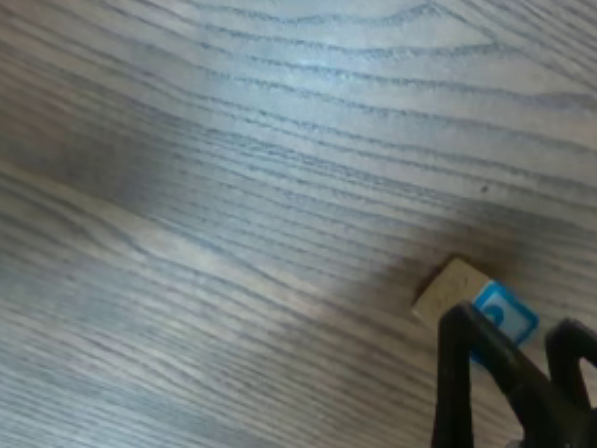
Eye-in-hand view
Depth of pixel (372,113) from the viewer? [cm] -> ~28.1 cm
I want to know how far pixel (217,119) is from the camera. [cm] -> ~26.5 cm
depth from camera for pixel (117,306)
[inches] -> ~10.7 in
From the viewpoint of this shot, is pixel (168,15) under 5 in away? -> no
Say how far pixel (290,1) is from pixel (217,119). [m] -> ~0.052 m
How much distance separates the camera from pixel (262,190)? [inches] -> ~10.9 in
